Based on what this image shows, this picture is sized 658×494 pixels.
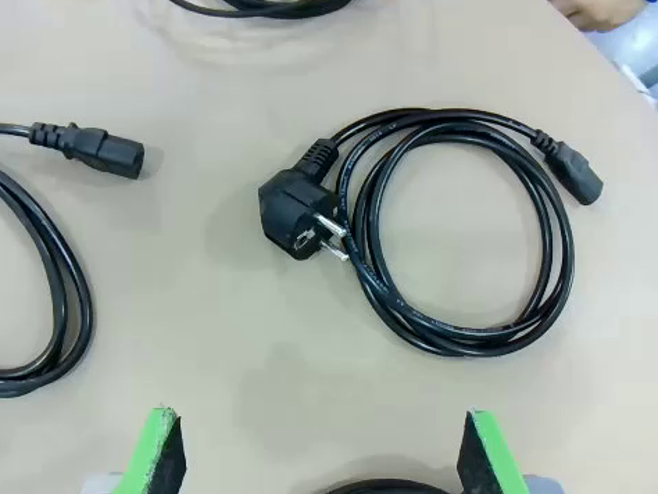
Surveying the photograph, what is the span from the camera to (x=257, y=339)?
246mm

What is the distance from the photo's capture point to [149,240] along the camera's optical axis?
0.801 feet

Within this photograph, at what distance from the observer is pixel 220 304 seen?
9.66 inches

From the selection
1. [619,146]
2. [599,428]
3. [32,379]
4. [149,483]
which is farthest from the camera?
[619,146]

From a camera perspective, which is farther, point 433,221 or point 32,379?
point 433,221

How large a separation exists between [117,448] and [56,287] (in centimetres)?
8.6

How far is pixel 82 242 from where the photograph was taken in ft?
0.78

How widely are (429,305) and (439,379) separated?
4.0 cm

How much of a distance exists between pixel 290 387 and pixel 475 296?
11.5 centimetres

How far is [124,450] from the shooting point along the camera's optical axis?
0.22 m

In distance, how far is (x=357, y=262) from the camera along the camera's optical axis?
0.25 metres

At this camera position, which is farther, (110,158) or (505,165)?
(505,165)

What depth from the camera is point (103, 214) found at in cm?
24.1

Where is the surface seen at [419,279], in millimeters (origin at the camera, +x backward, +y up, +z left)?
(-270, -17, -49)

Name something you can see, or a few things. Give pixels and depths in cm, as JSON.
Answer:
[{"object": "round plug", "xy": [293, 210], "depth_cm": 22.7}]

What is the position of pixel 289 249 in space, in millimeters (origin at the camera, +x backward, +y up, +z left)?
(-235, -1, 18)

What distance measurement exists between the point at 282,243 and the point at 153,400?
0.330 feet

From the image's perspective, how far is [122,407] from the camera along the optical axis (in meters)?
0.23
